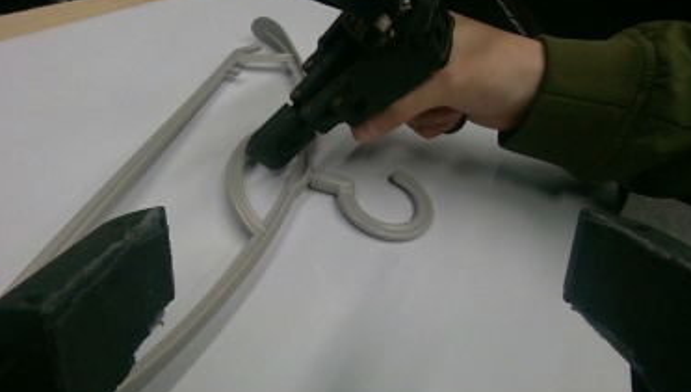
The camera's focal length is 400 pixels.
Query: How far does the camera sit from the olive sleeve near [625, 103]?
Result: 0.252 m
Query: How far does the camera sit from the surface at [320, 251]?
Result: 0.234 m
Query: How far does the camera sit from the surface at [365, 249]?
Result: 0.242 m
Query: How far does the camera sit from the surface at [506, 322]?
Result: 0.224 m
